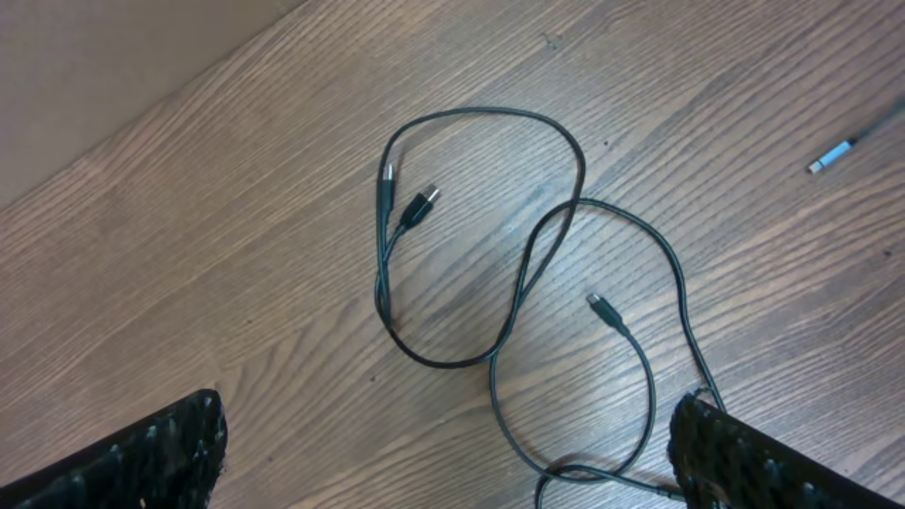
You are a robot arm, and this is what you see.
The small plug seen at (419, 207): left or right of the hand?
left
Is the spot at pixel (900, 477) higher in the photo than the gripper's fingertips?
no
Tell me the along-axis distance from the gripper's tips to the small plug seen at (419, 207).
285 millimetres
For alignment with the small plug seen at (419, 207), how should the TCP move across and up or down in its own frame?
left by 28 millimetres, then down by 58 millimetres
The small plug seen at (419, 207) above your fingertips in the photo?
yes
